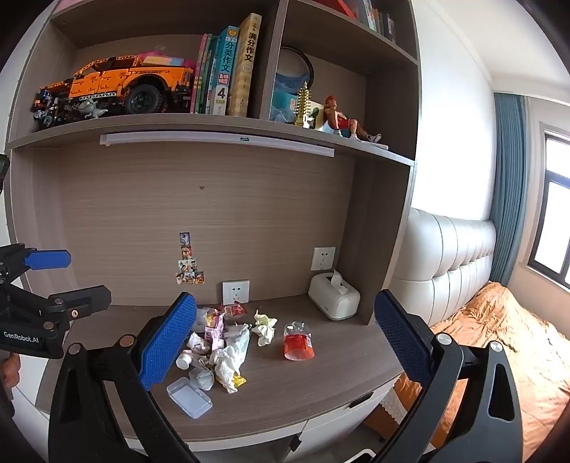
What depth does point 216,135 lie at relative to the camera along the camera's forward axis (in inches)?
14.35

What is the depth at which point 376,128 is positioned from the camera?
1.920 feet

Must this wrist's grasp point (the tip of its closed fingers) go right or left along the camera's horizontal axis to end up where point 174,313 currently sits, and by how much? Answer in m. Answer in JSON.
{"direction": "left", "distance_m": 0.052}

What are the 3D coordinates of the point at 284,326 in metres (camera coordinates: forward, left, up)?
(0.598, 0.000, -0.270)

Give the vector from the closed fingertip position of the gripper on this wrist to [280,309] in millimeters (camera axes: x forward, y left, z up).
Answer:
(547, 12, -206)

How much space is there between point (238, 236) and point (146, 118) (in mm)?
416

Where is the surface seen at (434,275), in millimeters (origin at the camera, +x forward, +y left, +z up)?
(817, -687, -191)

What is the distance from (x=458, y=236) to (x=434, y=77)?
941 millimetres

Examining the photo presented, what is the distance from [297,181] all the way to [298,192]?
0.102ft

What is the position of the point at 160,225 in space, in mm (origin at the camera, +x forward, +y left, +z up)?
(519, 330, 23)

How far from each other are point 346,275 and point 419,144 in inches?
19.19

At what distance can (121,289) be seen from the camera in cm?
51.9

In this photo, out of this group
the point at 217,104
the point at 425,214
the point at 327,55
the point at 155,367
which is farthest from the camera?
the point at 425,214

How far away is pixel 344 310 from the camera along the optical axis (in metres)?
0.630

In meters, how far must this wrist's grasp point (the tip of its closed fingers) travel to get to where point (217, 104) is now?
0.366

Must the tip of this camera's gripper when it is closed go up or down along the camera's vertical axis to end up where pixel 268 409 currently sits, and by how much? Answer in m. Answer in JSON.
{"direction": "down", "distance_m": 0.314}

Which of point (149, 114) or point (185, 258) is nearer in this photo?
point (149, 114)

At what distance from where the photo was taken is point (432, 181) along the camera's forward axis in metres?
0.930

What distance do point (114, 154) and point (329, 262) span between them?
29.93 inches

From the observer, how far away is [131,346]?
61 mm

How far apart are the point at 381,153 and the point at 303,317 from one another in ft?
1.689

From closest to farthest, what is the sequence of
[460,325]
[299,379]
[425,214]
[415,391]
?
1. [299,379]
2. [415,391]
3. [425,214]
4. [460,325]

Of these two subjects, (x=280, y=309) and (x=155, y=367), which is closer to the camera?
(x=155, y=367)

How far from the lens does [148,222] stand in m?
0.503

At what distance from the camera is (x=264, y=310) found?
664 mm

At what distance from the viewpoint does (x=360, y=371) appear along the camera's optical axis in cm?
44.0

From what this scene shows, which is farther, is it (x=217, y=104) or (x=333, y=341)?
(x=333, y=341)
